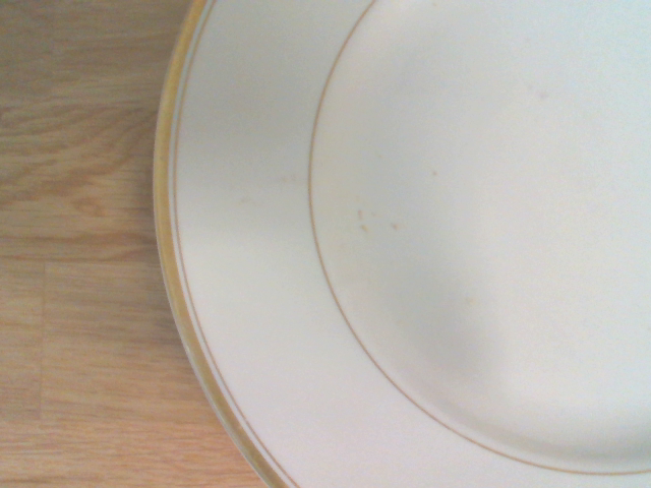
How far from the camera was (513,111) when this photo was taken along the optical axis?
0.644ft

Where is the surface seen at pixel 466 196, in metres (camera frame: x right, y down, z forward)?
(0.044, -0.013, 0.195)

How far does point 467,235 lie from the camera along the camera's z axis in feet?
0.64

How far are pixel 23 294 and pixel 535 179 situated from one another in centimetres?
16.8

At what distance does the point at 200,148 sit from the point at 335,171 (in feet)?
0.14

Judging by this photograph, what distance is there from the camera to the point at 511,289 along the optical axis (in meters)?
0.19

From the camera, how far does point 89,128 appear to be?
203 mm

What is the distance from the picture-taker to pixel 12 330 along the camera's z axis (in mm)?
201

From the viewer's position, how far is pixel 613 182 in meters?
0.20

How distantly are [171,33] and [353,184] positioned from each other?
0.256 feet

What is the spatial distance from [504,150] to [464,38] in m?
0.04

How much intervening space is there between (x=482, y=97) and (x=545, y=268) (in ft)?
0.19

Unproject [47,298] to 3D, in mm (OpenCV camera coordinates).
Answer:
(-90, 19, 201)

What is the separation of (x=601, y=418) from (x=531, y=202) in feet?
0.23

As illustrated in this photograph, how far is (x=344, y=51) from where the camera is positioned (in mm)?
191

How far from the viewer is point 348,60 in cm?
19.2

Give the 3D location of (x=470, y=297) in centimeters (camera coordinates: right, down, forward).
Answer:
(4.5, 1.9, 19.4)

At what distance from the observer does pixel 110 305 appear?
0.20m
